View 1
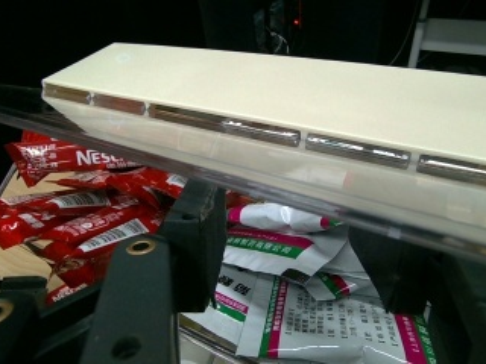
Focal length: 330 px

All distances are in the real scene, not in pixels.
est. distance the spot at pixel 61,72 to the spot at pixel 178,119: 10.6 cm
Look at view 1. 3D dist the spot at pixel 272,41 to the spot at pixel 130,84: 169.6 cm
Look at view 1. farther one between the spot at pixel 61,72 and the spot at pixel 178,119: The spot at pixel 61,72
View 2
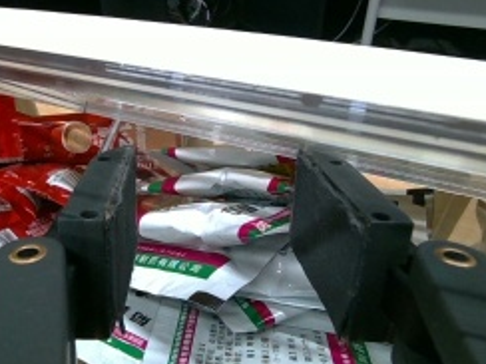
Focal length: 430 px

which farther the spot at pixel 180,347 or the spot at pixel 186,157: The spot at pixel 186,157
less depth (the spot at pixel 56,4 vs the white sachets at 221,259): The white sachets at 221,259
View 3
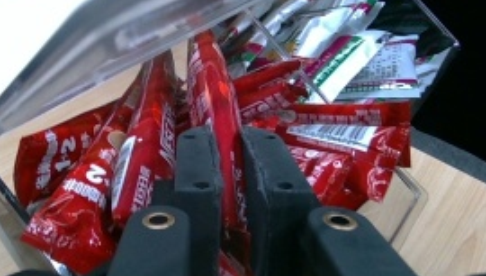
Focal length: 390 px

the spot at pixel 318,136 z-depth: 15.3 cm
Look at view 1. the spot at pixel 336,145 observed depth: 11.6 cm
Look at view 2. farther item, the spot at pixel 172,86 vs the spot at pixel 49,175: The spot at pixel 49,175
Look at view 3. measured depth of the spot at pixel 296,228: 7.7 cm
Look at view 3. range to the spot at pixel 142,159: 10.1 cm
